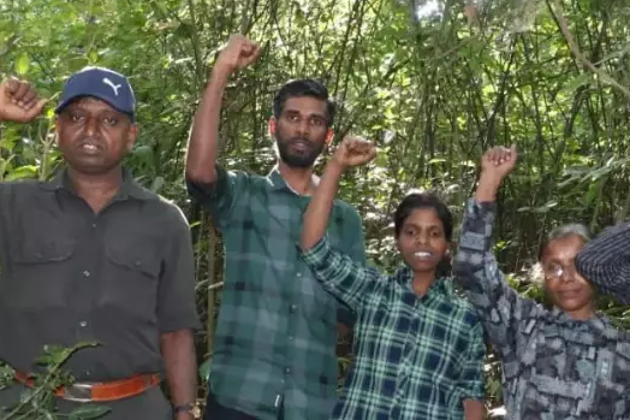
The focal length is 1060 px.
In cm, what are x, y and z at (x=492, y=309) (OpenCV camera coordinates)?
(56, 31, 331)

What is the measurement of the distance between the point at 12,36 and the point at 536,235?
330 cm

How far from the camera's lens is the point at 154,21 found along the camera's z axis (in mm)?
5823

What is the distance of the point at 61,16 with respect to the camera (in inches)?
225

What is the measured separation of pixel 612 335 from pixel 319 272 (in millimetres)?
989

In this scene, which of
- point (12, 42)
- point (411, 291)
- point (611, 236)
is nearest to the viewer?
point (611, 236)

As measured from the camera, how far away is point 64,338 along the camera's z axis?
3.25 m

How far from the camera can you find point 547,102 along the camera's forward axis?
659 centimetres

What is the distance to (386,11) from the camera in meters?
6.22

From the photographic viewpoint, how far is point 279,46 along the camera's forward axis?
6013 millimetres

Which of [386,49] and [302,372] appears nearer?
[302,372]

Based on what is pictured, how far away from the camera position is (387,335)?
3629mm

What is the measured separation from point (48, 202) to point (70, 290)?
0.29 meters

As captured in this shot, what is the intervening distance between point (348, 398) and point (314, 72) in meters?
2.87

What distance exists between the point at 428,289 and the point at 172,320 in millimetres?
877

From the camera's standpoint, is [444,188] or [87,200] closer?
[87,200]

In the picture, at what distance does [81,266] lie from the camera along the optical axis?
3330 mm

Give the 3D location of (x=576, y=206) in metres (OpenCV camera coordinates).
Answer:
(1.57, -0.03, 6.30)

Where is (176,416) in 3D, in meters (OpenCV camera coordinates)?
(-0.46, 0.69, 3.56)

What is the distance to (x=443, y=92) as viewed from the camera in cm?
627

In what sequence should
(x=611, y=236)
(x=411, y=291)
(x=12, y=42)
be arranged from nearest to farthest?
(x=611, y=236) < (x=411, y=291) < (x=12, y=42)

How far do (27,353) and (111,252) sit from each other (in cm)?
39

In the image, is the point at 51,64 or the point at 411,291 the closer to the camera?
the point at 411,291
